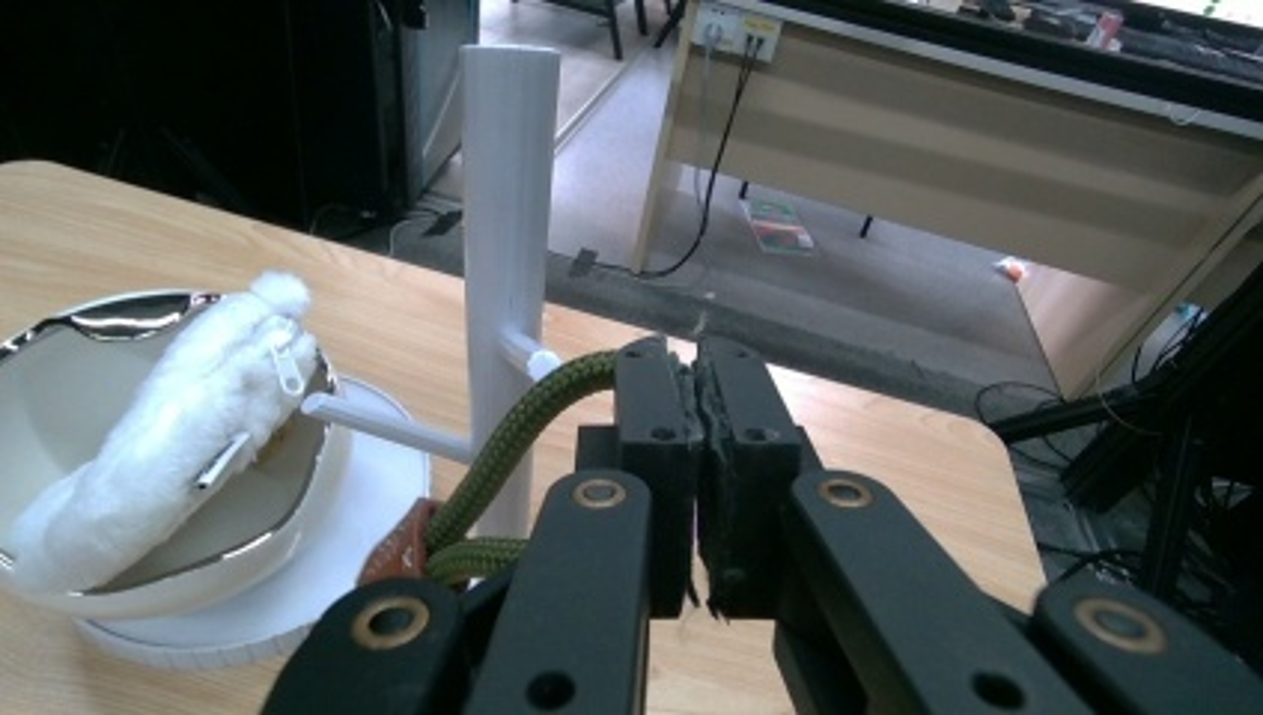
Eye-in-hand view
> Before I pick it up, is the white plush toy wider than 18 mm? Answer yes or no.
Yes
